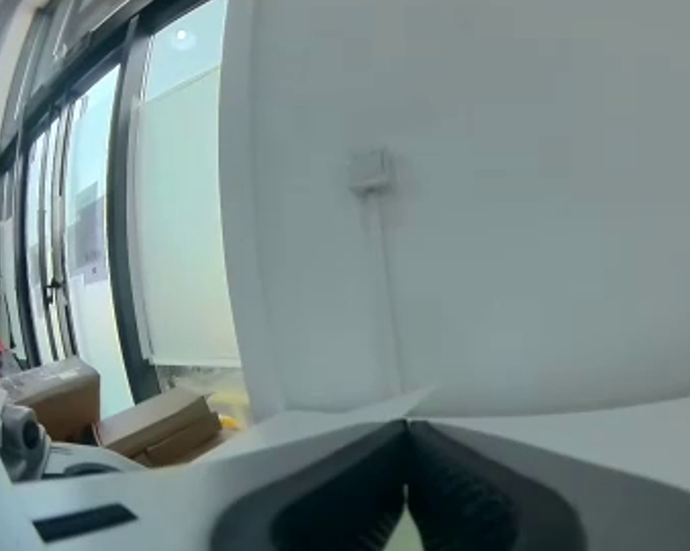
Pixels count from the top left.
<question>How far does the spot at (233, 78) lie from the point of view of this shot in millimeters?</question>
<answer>712</answer>
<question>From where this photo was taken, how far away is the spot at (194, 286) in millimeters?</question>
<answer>1273</answer>
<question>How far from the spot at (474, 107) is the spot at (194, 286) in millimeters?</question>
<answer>1218</answer>
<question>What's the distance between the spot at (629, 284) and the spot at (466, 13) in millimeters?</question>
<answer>674</answer>
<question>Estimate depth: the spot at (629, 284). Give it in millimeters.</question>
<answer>424</answer>
